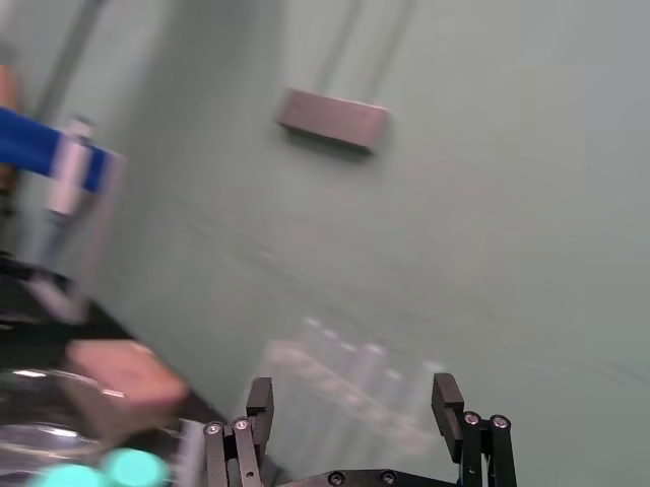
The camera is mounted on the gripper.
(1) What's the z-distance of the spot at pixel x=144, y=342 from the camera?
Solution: 1071 mm
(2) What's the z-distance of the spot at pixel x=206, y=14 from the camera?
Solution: 1187 mm
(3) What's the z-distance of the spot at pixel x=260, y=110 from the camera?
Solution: 1012 mm
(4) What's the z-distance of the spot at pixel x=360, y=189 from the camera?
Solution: 834 mm
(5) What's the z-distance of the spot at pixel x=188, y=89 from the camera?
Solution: 1167 mm
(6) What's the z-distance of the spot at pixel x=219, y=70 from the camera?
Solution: 1112 mm
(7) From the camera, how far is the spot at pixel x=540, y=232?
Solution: 657 mm
